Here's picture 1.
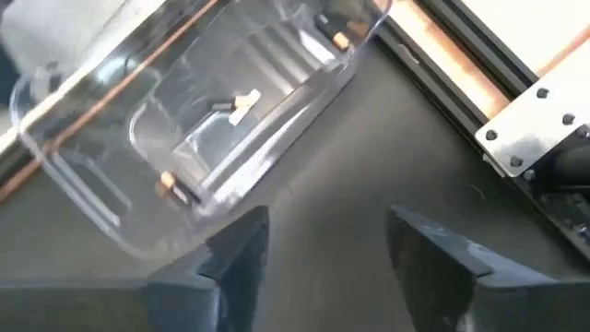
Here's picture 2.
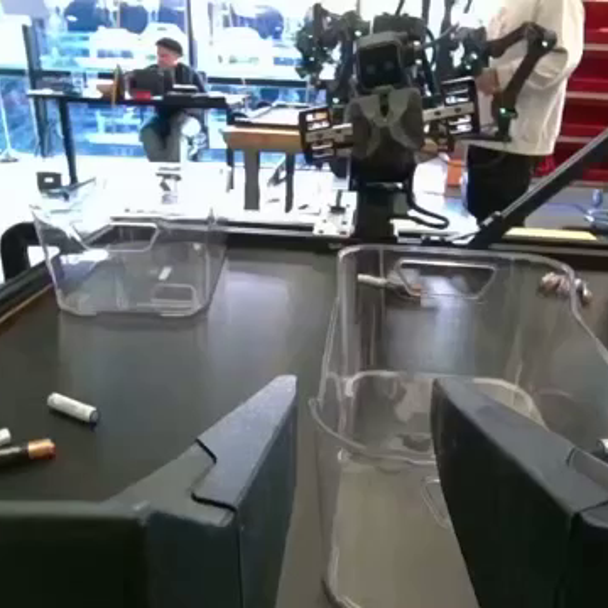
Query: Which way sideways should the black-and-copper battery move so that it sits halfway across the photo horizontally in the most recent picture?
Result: Right.
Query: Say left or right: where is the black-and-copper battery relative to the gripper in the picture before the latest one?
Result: Left.
